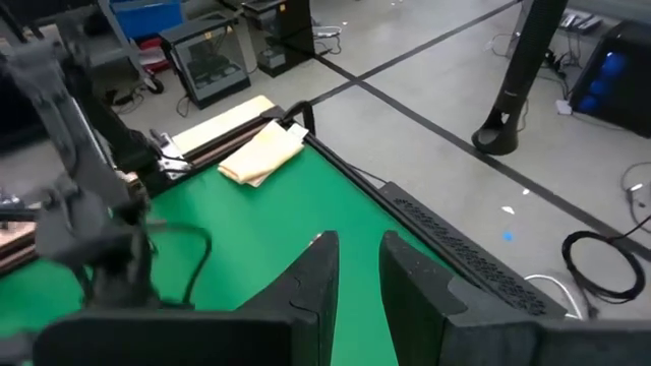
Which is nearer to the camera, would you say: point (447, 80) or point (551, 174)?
point (551, 174)
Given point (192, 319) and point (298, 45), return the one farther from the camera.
point (298, 45)
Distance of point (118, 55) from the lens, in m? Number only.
2.48
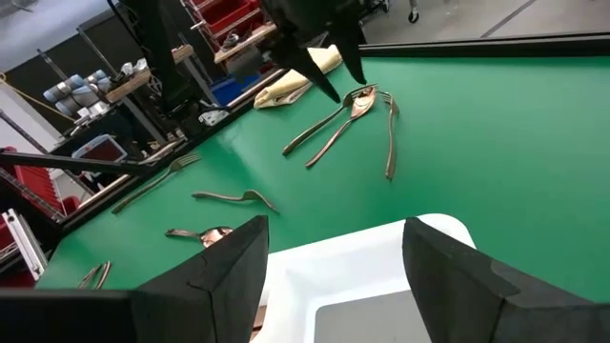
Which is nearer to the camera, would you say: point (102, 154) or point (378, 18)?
point (102, 154)
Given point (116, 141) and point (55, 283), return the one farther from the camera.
point (116, 141)
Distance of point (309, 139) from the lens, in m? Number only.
0.46
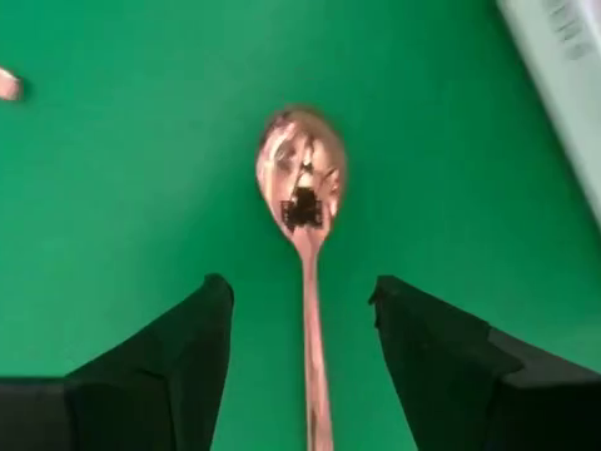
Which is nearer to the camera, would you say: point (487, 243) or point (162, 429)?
point (162, 429)
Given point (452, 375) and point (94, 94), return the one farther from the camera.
point (94, 94)
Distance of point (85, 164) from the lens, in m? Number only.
0.16
